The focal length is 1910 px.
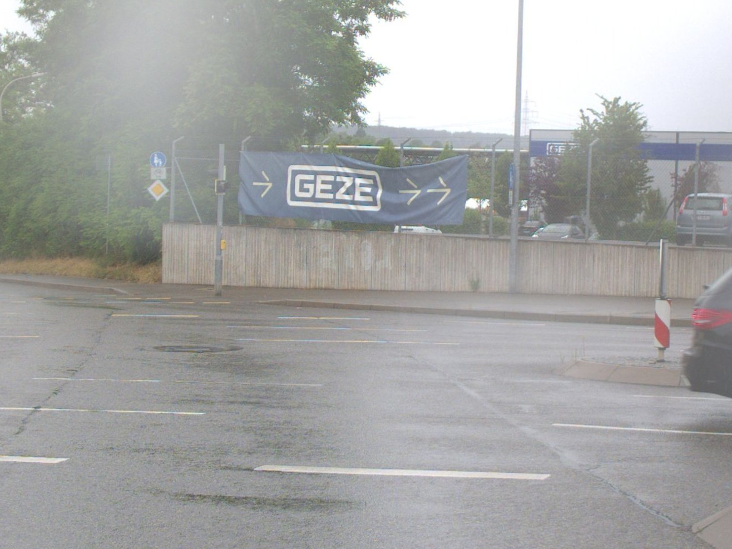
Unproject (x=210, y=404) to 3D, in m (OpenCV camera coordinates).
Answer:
(-1.33, 1.10, 16.25)

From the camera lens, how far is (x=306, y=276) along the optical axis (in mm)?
44097

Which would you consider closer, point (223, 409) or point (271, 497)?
point (271, 497)

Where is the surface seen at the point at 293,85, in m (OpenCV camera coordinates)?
(-1.86, -4.82, 48.91)

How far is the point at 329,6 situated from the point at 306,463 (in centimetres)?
3645

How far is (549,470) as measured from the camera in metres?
12.0

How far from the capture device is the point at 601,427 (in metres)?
14.7

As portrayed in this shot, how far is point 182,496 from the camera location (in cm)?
1062

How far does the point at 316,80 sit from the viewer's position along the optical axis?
53463 mm

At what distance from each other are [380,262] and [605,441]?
1134 inches

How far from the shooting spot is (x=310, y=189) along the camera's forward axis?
44183 mm

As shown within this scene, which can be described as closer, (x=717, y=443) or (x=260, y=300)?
(x=717, y=443)

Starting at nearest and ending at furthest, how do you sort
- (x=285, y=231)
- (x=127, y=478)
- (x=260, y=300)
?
(x=127, y=478) → (x=260, y=300) → (x=285, y=231)

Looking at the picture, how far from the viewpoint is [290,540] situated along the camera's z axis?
925 cm

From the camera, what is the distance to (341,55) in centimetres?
4854

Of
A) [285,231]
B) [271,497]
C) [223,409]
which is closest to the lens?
[271,497]

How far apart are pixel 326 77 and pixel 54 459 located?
124ft

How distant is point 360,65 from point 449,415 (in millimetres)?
34116

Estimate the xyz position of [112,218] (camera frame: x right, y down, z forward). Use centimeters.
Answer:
(-781, -171, 5851)

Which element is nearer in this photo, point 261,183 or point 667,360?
point 667,360

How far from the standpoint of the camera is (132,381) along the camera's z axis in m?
18.6

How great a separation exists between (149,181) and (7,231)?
24.4 meters

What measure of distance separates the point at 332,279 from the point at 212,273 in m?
4.04
